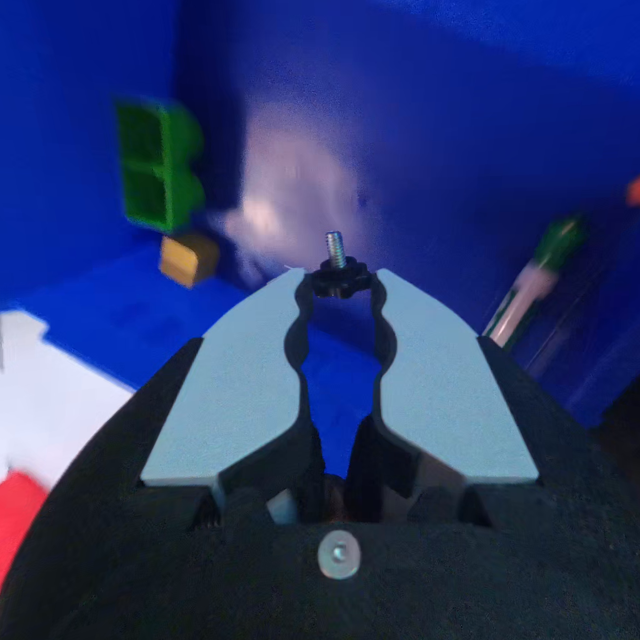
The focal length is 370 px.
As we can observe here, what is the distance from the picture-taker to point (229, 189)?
0.771ft

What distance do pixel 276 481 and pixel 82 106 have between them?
0.690ft

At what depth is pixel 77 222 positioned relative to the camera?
21.7cm

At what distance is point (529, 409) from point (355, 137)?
0.172 m

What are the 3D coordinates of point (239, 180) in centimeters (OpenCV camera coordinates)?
(-4.9, -8.9, 23.0)

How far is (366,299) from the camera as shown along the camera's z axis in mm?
233

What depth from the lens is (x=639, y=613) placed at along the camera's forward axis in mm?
47

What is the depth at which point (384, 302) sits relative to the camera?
10.6 cm

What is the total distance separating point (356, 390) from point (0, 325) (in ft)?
1.247

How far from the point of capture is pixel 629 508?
57 millimetres

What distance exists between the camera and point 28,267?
20.5 centimetres

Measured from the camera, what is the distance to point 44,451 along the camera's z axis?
1.595 feet

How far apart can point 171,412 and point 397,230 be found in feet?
0.545

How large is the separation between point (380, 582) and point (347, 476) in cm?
8.4

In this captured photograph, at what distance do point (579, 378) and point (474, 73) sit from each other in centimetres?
15.0

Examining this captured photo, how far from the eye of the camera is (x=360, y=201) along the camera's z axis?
0.209 meters

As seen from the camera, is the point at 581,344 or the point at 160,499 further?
the point at 581,344

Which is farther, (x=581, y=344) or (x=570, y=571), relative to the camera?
(x=581, y=344)

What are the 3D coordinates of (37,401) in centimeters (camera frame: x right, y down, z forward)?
(-30.7, 8.7, 43.1)

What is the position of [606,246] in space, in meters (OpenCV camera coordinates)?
(0.142, -0.037, 0.171)
